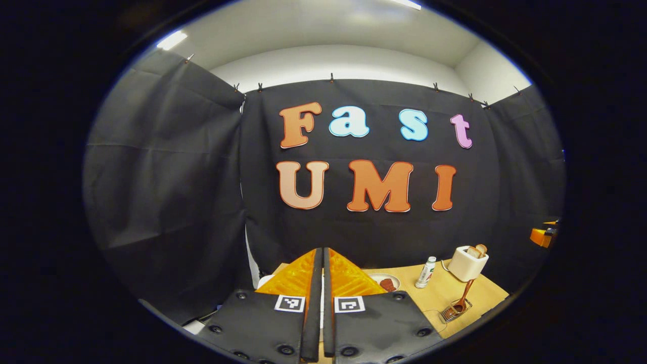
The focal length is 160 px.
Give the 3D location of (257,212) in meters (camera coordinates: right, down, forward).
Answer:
(-0.454, 0.217, 1.034)

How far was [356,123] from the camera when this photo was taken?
0.878m

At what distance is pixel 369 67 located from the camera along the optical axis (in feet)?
2.851

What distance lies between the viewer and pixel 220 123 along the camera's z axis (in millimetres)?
804

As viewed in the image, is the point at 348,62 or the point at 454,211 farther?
the point at 348,62

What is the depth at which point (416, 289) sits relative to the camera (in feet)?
1.616

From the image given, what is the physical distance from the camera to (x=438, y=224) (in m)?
0.772

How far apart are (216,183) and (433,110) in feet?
4.729

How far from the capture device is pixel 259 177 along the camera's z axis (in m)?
1.018

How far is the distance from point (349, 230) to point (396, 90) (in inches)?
41.42

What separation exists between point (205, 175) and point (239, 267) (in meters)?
0.741

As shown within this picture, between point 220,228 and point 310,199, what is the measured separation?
586mm

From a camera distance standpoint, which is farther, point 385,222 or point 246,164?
point 246,164

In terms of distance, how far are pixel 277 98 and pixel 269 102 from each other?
0.070 m

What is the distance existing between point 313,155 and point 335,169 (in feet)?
0.531

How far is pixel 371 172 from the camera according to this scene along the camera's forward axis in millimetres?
853

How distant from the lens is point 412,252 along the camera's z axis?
0.807 metres

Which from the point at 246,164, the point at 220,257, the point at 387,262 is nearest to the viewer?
the point at 220,257

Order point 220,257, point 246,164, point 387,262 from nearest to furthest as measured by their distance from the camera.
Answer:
point 220,257
point 387,262
point 246,164

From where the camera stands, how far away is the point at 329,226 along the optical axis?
91.9cm

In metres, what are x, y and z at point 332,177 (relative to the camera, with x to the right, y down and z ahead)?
(0.053, -0.042, 0.903)

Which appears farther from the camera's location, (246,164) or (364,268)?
(246,164)

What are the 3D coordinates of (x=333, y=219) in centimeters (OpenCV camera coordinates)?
(6.0, 23.2, 91.2)
